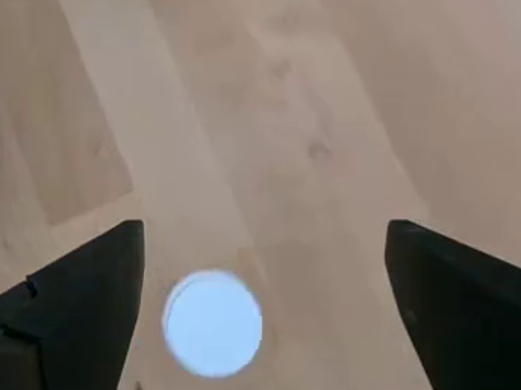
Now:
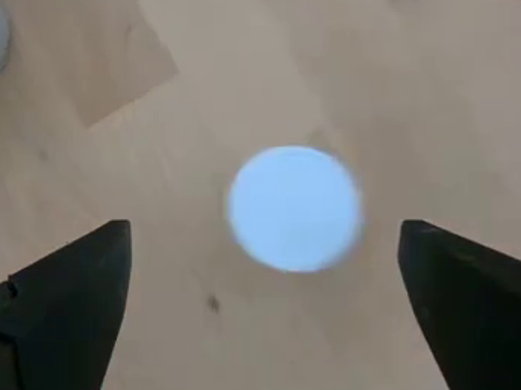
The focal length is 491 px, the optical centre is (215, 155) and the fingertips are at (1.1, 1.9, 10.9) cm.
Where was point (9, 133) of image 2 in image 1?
out of view
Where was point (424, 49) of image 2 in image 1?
[332, 197]
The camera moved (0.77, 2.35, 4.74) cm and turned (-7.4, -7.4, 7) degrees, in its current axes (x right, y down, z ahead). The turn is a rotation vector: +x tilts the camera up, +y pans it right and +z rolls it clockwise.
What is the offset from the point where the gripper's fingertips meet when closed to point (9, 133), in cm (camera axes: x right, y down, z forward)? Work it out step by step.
Same point in image 1: out of view, so can't triangulate
Estimated depth ≈ 21.4 cm
Right of the camera = (x - centre x) * depth / focal length = (9 - 215) * 21.4 / 491 = -9.0 cm
Down from the camera = (y - centre y) * depth / focal length = (133 - 155) * 21.4 / 491 = -1.0 cm
Offset = (right, down, depth) - fingertips = (-9.0, -1.0, 21.4) - (1.1, 1.9, 10.9) = (-10.1, -2.9, 10.5) cm
Between the fingers? no
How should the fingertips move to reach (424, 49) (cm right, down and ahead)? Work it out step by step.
Same point in image 1: (332, 197)
Lens distortion: small
Corrected for the turn = (332, 197) rotated by (7.4, 7.4, -7) degrees = (402, 115)
Parallax in y = 115 - 49 = 66 px
Pixels from centre = 115 - 155 = -40 px
Depth = (focal length * move down - pixels from centre * move ahead) / parallax = (491 * 2.35 - (-40) * 4.74) / 66 = (1153.85 - (-189.6)) / 66 = 1343.45 / 66 = 20.4 cm
Right of the camera = (x - centre x) * depth / focal length = (424 - 215) * 20.4 / 491 = 8.7 cm
Down from the camera = (y - centre y) * depth / focal length = (49 - 155) * 20.4 / 491 = -4.4 cm
Offset = (right, down, depth) - fingertips = (8.7, -4.4, 20.4) - (1.1, 1.9, 10.9) = (7.6, -6.3, 9.5) cm
Between the fingers? no
